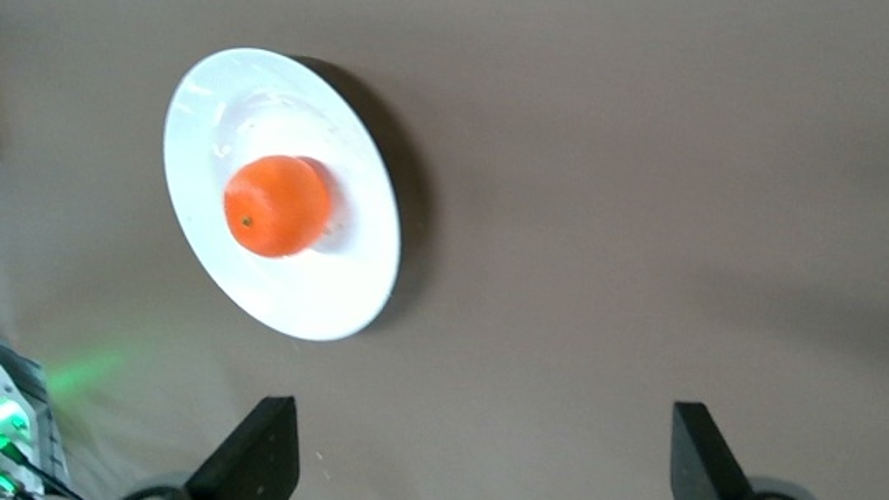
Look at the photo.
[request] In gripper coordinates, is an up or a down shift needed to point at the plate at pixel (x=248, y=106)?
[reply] up
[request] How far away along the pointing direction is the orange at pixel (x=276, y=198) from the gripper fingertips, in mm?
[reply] 278 mm
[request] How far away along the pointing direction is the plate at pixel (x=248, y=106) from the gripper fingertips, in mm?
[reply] 324 mm
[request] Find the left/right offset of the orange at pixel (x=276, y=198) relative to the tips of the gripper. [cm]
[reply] 16.2 cm to the left
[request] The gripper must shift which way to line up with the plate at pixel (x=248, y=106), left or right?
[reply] left
